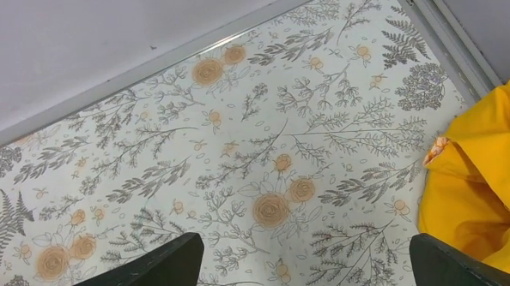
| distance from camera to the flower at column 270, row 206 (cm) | 40.3 |
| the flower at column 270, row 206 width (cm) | 3.8 |
